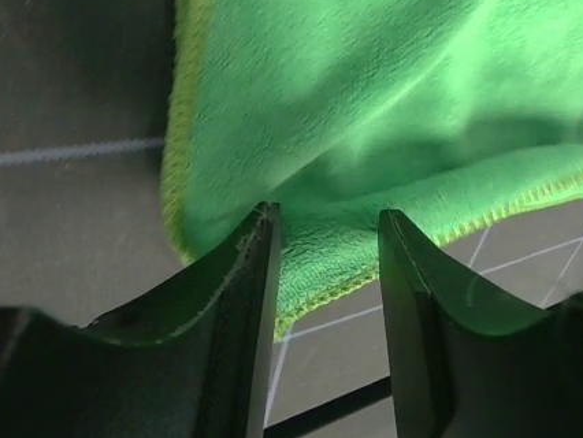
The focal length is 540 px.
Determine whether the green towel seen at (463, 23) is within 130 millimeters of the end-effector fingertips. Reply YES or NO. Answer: YES.
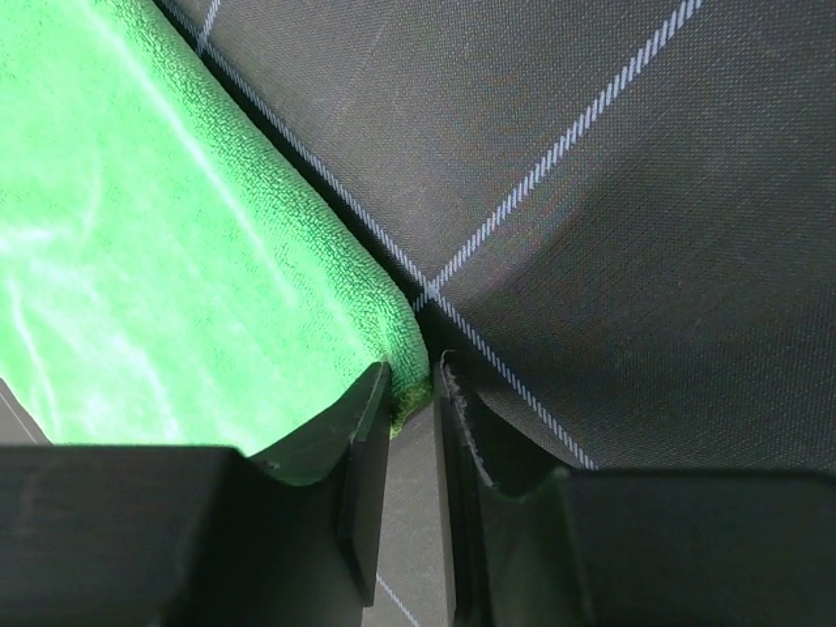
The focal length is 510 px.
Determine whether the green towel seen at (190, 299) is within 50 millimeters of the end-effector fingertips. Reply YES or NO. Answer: NO.
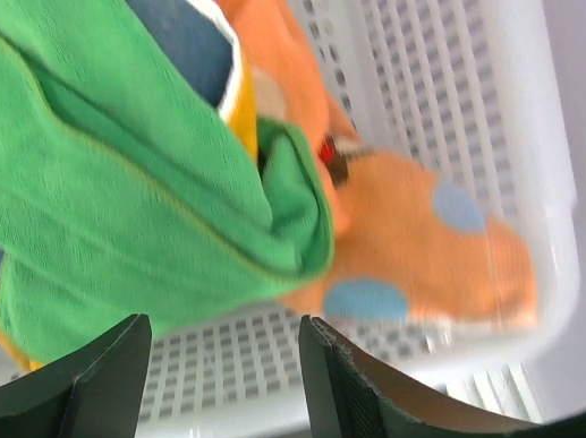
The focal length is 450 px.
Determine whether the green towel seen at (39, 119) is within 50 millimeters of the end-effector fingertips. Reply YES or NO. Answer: NO.
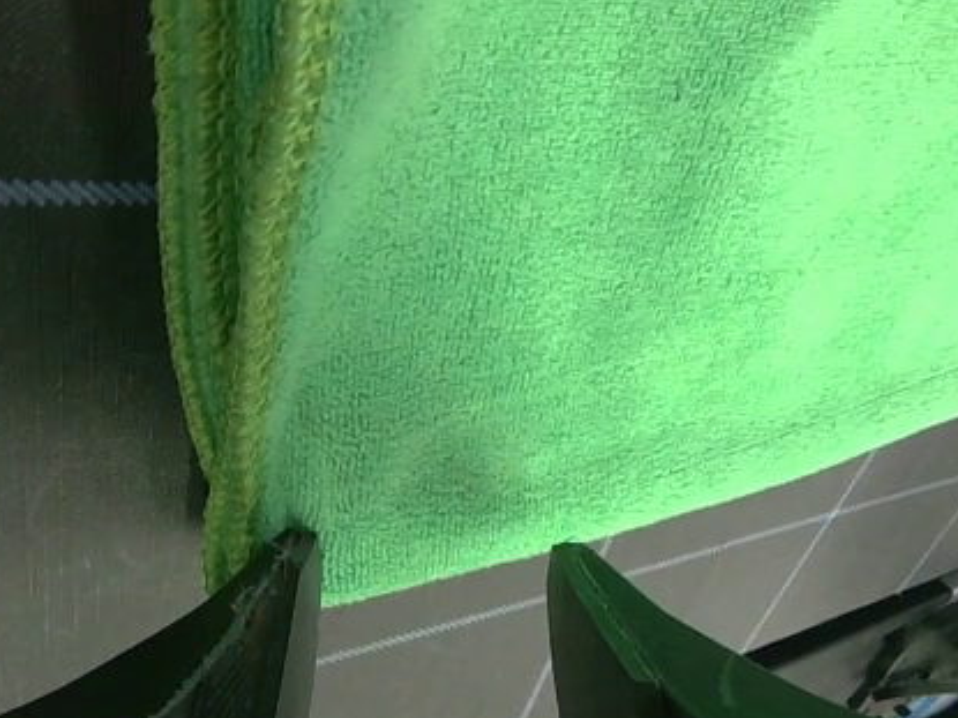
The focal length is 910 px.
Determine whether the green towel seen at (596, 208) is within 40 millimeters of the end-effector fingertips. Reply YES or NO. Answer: NO.
